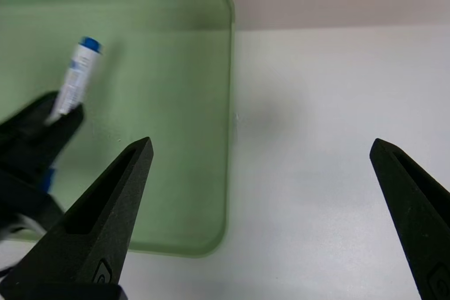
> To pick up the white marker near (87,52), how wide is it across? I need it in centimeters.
approximately 1.8 centimeters
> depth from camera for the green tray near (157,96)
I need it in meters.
approximately 0.296 meters
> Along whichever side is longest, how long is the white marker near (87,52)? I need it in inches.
approximately 2.8 inches
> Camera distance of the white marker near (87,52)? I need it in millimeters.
approximately 237 millimeters
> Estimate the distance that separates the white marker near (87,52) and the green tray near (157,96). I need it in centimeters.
approximately 7.7 centimeters
